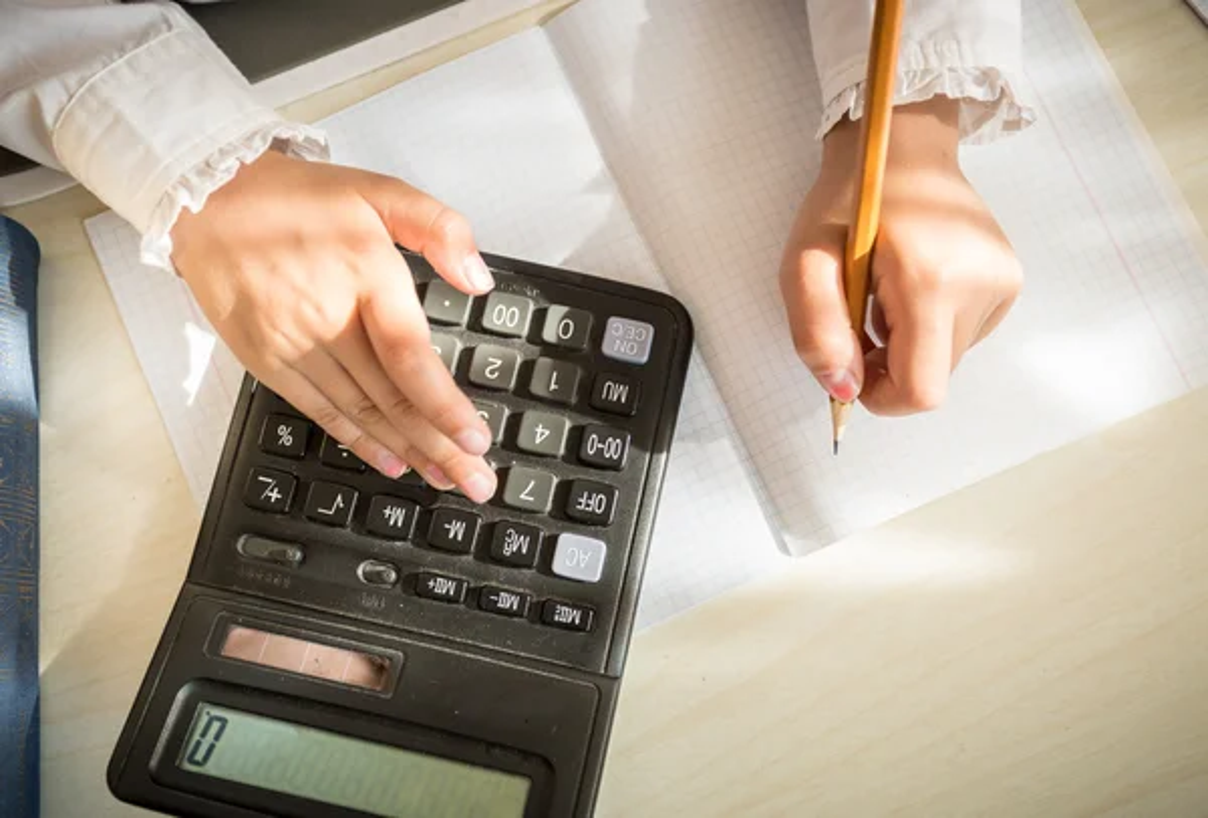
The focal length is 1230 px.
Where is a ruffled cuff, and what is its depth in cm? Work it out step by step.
Position in the image: (963, 85)
Edges: (828, 101), (1033, 109)
Apparent size = sqrt((1033 - 828)**2 + (109 - 101)**2) = 205 px
Real size ~ 7.5 cm
Depth = focal length * real size / apparent size = 1230 * 7.5 / 205 = 45.0 cm
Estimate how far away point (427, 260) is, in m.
0.449
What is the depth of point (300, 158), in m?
0.469
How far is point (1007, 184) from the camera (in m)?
0.471
